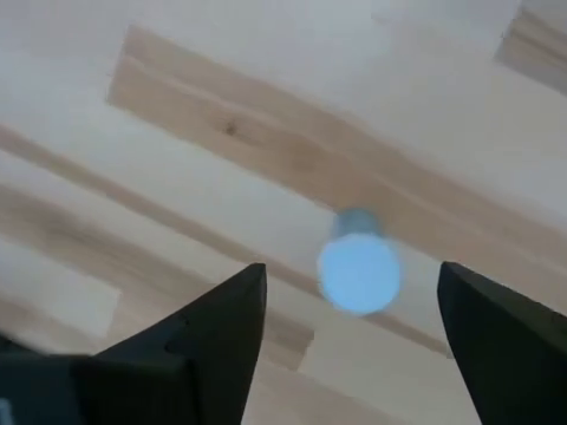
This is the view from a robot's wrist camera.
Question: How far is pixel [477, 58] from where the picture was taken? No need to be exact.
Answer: It's roughly 16 cm from the lens.

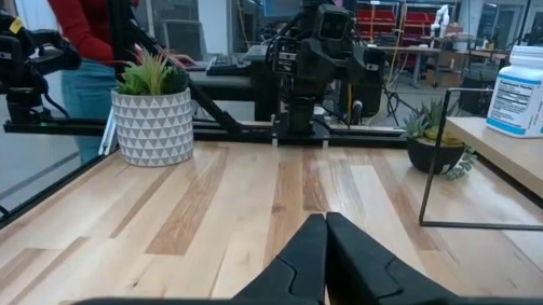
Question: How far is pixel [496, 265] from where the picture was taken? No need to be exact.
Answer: It's roughly 37 cm from the lens.

